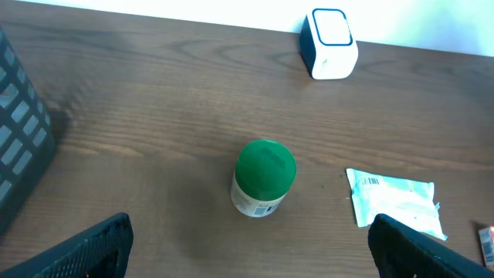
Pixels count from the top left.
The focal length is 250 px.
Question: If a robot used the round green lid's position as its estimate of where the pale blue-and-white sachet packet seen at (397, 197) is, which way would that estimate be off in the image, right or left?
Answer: Left

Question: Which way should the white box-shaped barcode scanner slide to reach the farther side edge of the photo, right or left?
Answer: Left

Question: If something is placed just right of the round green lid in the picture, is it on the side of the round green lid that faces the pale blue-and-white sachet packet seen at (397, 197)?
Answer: Yes

